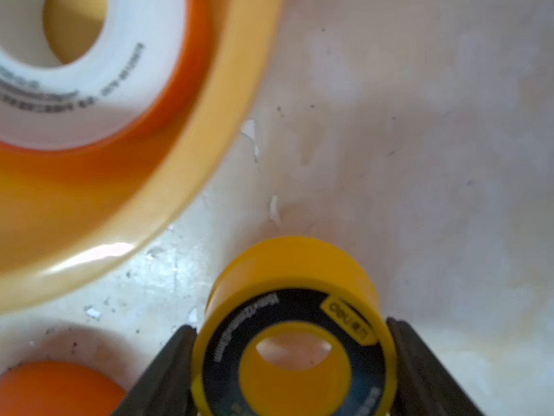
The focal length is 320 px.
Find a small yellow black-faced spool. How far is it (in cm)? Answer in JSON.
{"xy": [294, 289], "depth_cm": 8.1}
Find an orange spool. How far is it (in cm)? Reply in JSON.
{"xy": [46, 404], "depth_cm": 10.5}
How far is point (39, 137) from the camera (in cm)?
8.2
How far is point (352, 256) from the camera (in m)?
0.116
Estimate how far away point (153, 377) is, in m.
0.073
